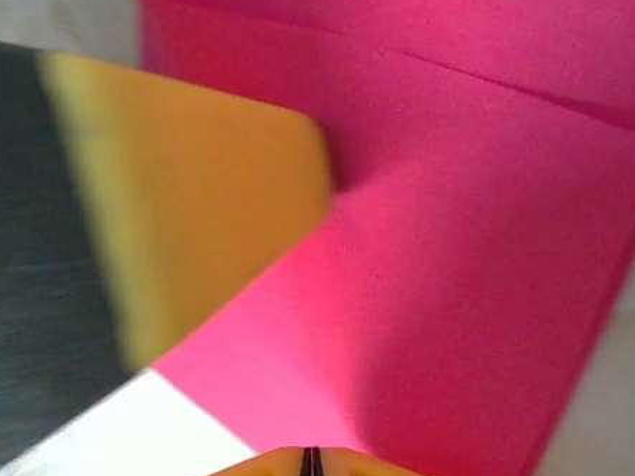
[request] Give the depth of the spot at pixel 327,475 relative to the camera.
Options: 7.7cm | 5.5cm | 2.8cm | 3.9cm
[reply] 7.7cm
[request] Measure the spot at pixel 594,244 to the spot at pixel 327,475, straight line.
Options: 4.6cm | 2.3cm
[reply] 4.6cm
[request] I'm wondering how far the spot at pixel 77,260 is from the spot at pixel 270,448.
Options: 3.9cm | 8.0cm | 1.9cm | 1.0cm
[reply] 8.0cm
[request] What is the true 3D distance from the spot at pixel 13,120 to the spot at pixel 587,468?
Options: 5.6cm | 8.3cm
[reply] 8.3cm
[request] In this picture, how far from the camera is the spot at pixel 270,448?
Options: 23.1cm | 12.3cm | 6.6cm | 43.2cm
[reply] 12.3cm
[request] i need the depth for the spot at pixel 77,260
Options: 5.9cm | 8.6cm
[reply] 5.9cm
